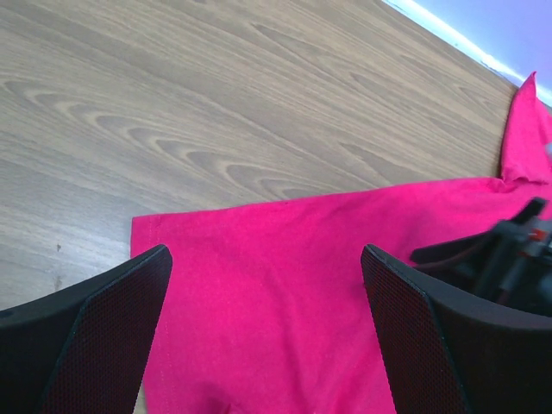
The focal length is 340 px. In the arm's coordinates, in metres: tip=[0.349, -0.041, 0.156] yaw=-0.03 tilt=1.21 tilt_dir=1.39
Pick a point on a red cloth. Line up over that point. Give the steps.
Red cloth: pixel (265, 329)
Spot straight below the gripper: (207, 282)
Error right in the picture ≈ 0.049 m
Error up in the picture ≈ -0.037 m
Picture right, in the arm's axes = (cos(yaw), sin(yaw)) = (cos(-0.03), sin(-0.03)) = (1.000, -0.030)
Picture up, in the arm's axes = (-sin(yaw), cos(yaw)) = (0.030, 1.000)
Move = error right × picture right + error up × picture up = 0.049 × (1.000, -0.030) + (-0.037) × (0.030, 1.000) = (0.048, -0.038) m
Goal = tip + move = (0.349, -0.041) + (0.048, -0.038) = (0.397, -0.079) m
Distance to move = √(0.048² + (-0.038)²) = 0.061 m
Lined up before moving (within 0.02 m)? 0.061 ≥ 0.02, so no
